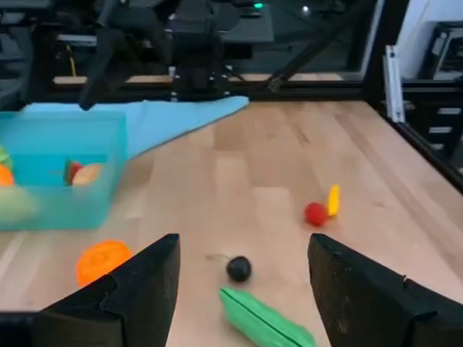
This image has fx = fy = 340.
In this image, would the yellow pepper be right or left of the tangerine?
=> right
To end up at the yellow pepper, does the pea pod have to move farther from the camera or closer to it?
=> farther
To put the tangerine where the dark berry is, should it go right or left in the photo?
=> right
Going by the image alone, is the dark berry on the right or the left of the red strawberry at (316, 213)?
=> left
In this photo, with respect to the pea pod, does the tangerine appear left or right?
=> left
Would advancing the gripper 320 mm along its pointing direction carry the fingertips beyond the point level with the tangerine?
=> yes
